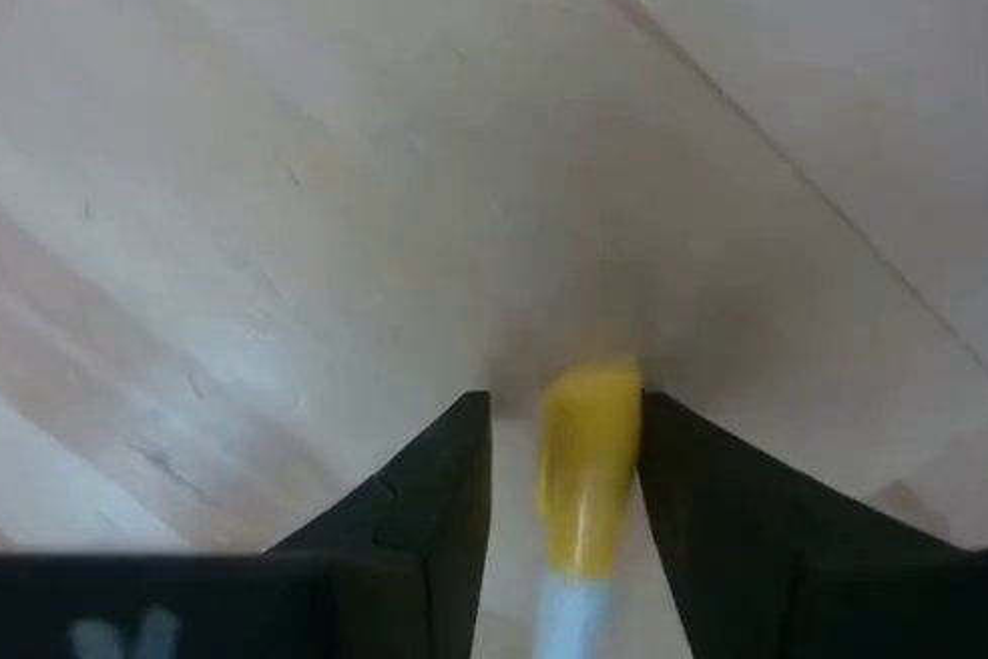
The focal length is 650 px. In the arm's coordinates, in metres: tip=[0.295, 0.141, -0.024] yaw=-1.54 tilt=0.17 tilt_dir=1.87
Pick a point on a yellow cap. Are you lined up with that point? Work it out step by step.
Yellow cap: at (595, 394)
Spot straight below the gripper: (565, 411)
Gap right in the image ~ 0.005 m
Gap up in the image ~ 0.012 m
Image right, in the arm's axes = (cos(yaw), sin(yaw)) = (cos(-1.54), sin(-1.54)) = (0.031, -1.000)
Image up, in the arm's axes = (-sin(yaw), cos(yaw)) = (1.000, 0.031)
Move = gap right * image right + gap up * image up = 0.005 * (0.031, -1.000) + 0.012 * (1.000, 0.031) = (0.012, -0.005) m
New position = tip + move = (0.295, 0.141) + (0.012, -0.005) = (0.307, 0.136) m
Length of the move = sqrt(0.012**2 + (-0.005)**2) = 0.013 m
Lined up (within 0.02 m)? 0.013 < 0.02, so yes
